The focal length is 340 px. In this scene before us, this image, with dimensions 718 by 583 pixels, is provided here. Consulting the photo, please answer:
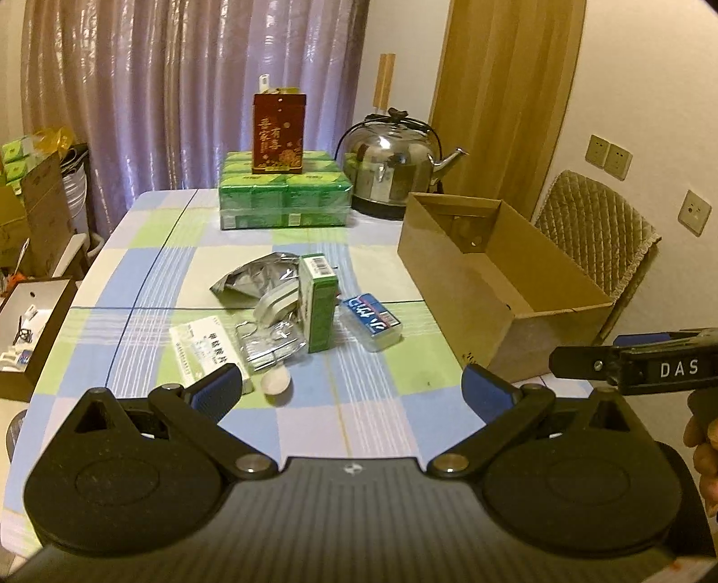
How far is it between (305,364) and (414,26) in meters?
1.015

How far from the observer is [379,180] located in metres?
0.728

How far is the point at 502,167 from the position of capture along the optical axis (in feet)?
3.092

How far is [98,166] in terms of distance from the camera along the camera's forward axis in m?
1.208

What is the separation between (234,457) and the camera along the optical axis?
0.201 feet

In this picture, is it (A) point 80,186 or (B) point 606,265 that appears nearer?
(B) point 606,265

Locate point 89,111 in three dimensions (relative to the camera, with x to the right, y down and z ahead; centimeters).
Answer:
(-128.9, -85.9, 103.5)

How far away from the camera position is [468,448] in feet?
0.217

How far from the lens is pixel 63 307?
0.606 meters

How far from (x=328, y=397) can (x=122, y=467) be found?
13.29 inches

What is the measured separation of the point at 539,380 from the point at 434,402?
0.174 meters

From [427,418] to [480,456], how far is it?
0.328 meters

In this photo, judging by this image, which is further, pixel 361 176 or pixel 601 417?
pixel 361 176

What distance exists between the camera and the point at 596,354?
0.149 m

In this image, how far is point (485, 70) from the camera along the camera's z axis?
72.9 cm

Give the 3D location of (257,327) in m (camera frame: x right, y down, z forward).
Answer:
(-0.132, 0.047, 0.421)

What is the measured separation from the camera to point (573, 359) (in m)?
0.163

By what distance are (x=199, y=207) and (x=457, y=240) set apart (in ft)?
1.876

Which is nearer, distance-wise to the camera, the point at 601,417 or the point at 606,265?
the point at 601,417

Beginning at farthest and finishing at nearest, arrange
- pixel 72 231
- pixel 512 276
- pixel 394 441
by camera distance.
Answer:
pixel 72 231 > pixel 512 276 > pixel 394 441

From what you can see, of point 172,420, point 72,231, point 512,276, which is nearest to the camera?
point 172,420

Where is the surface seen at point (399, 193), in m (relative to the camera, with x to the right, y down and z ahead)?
(0.095, -0.227, 0.754)

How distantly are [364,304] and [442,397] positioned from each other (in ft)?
0.547
